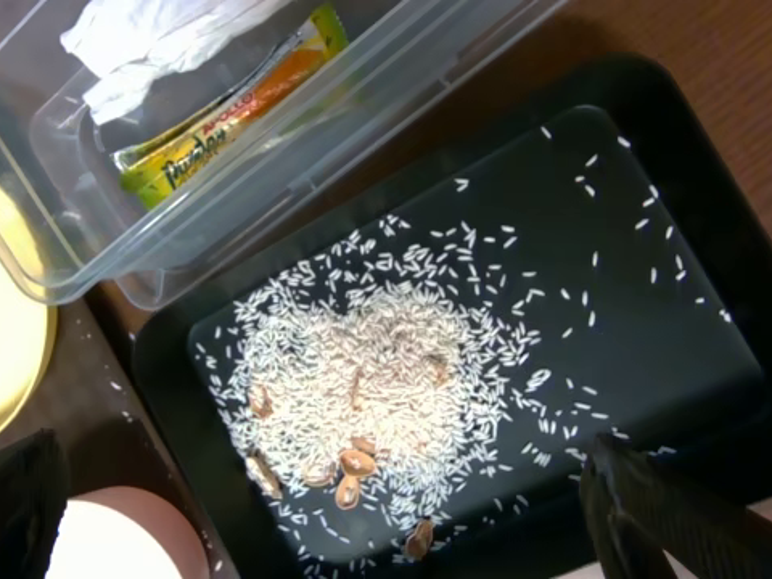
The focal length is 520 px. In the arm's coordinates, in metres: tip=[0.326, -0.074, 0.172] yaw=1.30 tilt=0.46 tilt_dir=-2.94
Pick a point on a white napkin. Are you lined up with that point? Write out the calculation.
White napkin: at (139, 41)
Spot straight below the gripper: (396, 349)
Offset right in the picture ≈ -0.126 m
Offset up in the picture ≈ 0.155 m
Picture right, in the arm's axes = (cos(yaw), sin(yaw)) = (cos(1.30), sin(1.30)) = (0.267, 0.964)
Picture up, in the arm's axes = (-sin(yaw), cos(yaw)) = (-0.964, 0.267)
Move = offset right × picture right + offset up × picture up = -0.126 × (0.267, 0.964) + 0.155 × (-0.964, 0.267) = (-0.183, -0.080) m
New position = tip + move = (0.326, -0.074) + (-0.183, -0.080) = (0.143, -0.154) m
Distance to move = √((-0.183)² + (-0.080)²) = 0.200 m
Lined up (within 0.02 m)? 0.200 ≥ 0.02, so no
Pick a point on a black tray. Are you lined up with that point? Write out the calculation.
Black tray: at (753, 436)
Spot straight below the gripper: (396, 349)
Offset right in the picture ≈ 0.160 m
Offset up in the picture ≈ -0.033 m
Picture right, in the arm's axes = (cos(yaw), sin(yaw)) = (cos(1.30), sin(1.30)) = (0.267, 0.964)
Picture up, in the arm's axes = (-sin(yaw), cos(yaw)) = (-0.964, 0.267)
Move = offset right × picture right + offset up × picture up = 0.160 × (0.267, 0.964) + (-0.033) × (-0.964, 0.267) = (0.075, 0.145) m
New position = tip + move = (0.326, -0.074) + (0.075, 0.145) = (0.401, 0.071) m
Distance to move = √(0.075² + 0.145²) = 0.163 m
Lined up (within 0.02 m)? 0.163 ≥ 0.02, so no
